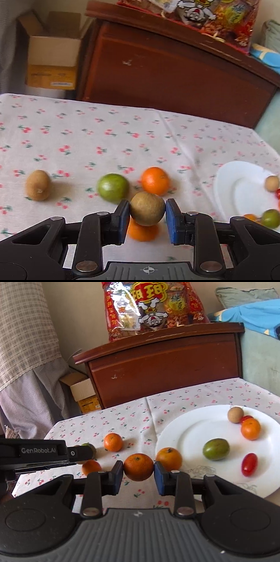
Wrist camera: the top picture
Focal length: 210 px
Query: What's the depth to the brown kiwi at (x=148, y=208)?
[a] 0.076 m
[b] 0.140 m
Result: [b] 0.140 m
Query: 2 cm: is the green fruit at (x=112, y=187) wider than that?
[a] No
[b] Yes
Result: [b] Yes
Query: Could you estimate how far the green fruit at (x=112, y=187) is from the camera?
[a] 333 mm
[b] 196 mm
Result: [b] 196 mm
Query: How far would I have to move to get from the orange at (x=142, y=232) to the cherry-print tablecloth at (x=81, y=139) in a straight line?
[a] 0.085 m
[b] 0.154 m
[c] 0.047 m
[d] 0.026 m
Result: [b] 0.154 m
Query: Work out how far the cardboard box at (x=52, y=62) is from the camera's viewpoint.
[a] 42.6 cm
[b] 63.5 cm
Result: [a] 42.6 cm
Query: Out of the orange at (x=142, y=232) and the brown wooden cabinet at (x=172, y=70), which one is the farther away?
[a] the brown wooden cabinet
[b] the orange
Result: [a] the brown wooden cabinet
